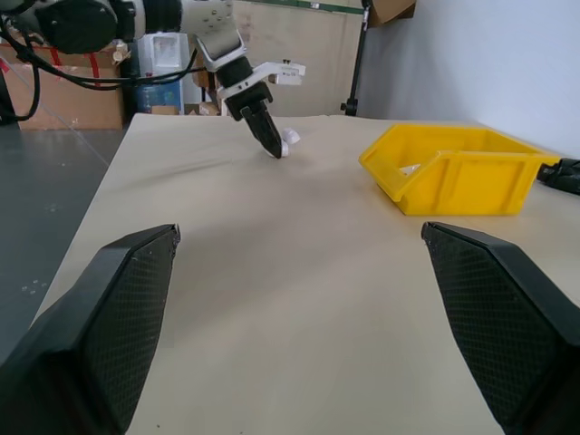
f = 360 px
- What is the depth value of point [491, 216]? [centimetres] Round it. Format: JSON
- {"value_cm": 42}
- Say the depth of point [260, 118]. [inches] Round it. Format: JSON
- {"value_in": 19}
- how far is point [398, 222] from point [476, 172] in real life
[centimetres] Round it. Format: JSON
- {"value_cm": 10}
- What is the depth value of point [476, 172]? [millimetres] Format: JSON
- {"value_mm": 378}
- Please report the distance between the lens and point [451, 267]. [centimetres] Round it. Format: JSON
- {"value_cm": 9}
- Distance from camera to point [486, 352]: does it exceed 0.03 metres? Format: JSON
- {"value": true}
